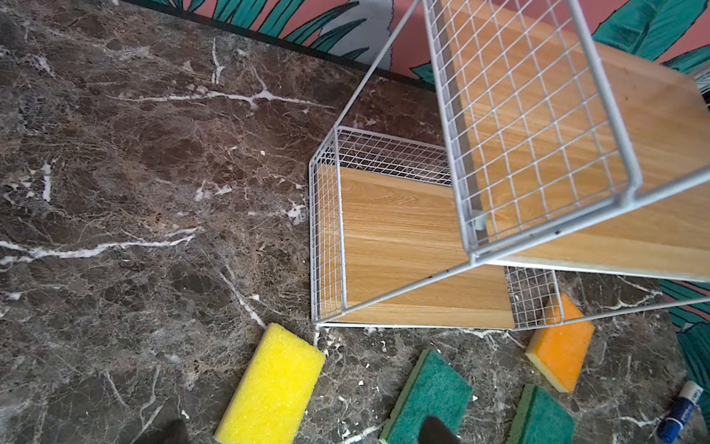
| point (425, 346) z distance from camera | 45.8 centimeters. |
| dist point (425, 346) to point (30, 190) | 47.3 centimeters. |
| point (473, 149) / point (214, 413) distance | 31.3 centimeters. |
| point (30, 190) vs point (175, 132) closest | Point (30, 190). |
| point (325, 374) camera range | 38.3 centimeters. |
| point (214, 413) depth from viewpoint | 31.8 centimeters. |
| closest between point (162, 209) and point (473, 149) | Point (473, 149). |
| measured distance point (162, 209) to point (325, 374) | 24.9 centimeters. |
